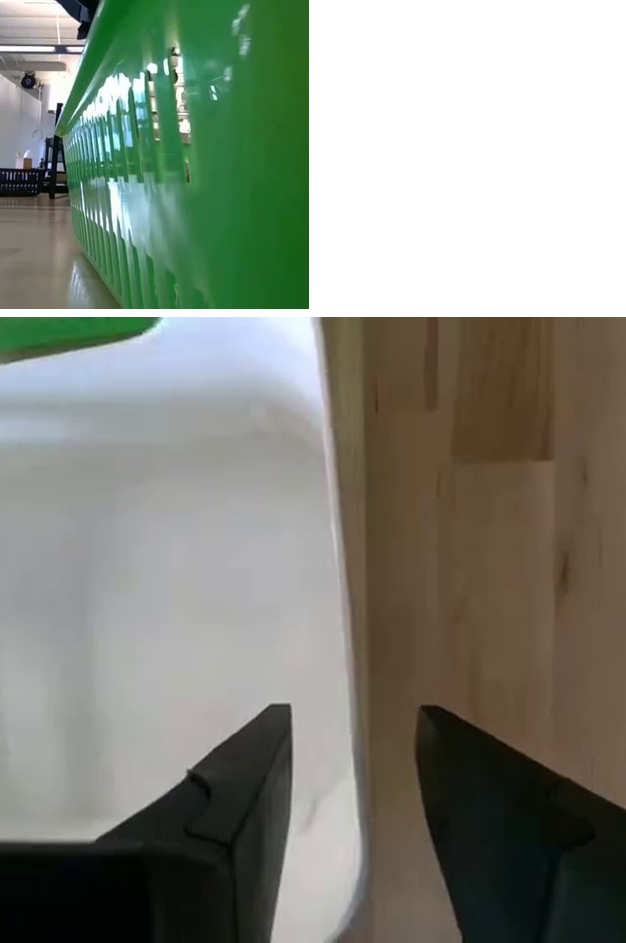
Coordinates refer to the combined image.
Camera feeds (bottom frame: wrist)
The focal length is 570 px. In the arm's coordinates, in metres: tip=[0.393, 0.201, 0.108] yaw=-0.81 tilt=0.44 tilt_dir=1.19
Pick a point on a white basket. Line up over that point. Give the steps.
White basket: pixel (33, 613)
Where the gripper would land: (398, 697)
Error right in the picture: about -0.132 m
Error up in the picture: about 0.034 m
Picture right, in the arm's axes = (cos(yaw), sin(yaw)) = (cos(-0.81), sin(-0.81)) = (0.689, -0.724)
Picture up, in the arm's axes = (-sin(yaw), cos(yaw)) = (0.724, 0.689)
Move = error right * picture right + error up * picture up = -0.132 * (0.689, -0.724) + 0.034 * (0.724, 0.689) = (-0.066, 0.119) m
Goal = tip + move = (0.393, 0.201) + (-0.066, 0.119) = (0.327, 0.320) m
Length of the move = sqrt((-0.066)^2 + 0.119^2) = 0.136 m
Already lined up (within 0.02 m)? 0.136 >= 0.02, so no
